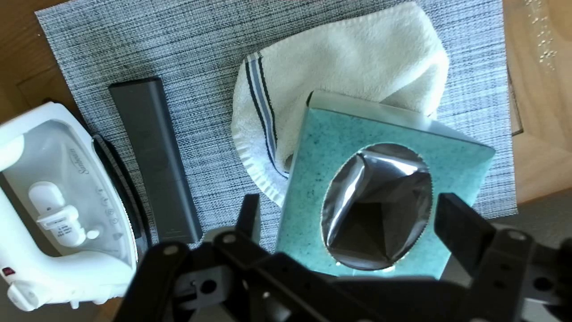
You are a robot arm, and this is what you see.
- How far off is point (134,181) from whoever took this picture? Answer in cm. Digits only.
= 36.6
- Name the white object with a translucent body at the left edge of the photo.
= A clothes iron
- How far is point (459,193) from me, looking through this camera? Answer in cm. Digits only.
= 19.4
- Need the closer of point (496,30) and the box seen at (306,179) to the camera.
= box seen at (306,179)
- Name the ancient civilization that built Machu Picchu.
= The Inca
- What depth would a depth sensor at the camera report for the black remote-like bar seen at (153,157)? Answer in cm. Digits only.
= 33.8
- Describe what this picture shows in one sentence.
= A black gripper reaches toward a teal tissue-style box with a dark shiny oval opening, on a woven grey-blue mat with a cream cloth, a long black bar and a white clothes iron nearby.
